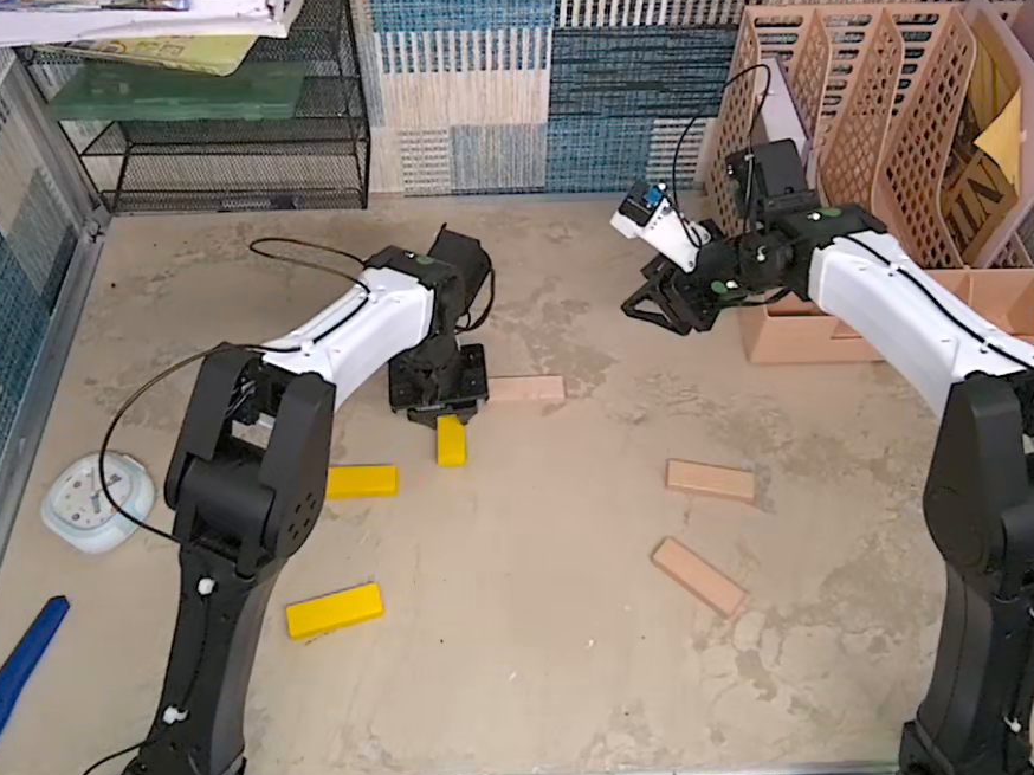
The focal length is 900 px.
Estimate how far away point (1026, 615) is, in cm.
57.3
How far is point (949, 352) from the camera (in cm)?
57.0
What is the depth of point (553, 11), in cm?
105.4
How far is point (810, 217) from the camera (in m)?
0.721
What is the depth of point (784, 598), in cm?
88.4
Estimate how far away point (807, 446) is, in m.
0.996
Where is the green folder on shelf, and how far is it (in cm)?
(83, 90), 101.4 cm
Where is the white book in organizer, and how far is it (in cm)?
(781, 109), 101.7 cm
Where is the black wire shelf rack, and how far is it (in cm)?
(150, 124), 116.2 cm
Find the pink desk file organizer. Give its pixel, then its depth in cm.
(943, 128), 107.8 cm
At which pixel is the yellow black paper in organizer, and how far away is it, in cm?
(981, 180), 100.8 cm
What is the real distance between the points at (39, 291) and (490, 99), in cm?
62.9
